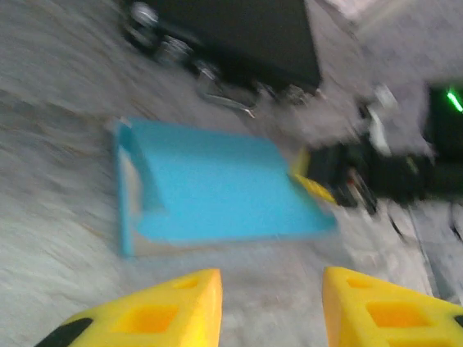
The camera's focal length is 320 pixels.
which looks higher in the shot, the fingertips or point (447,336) The fingertips.
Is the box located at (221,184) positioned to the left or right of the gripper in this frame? Left.
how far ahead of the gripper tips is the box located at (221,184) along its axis 7.8 in.
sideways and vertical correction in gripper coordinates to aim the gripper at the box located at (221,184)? 1.8 in left, 3.1 in down.
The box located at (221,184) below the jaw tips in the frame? No.
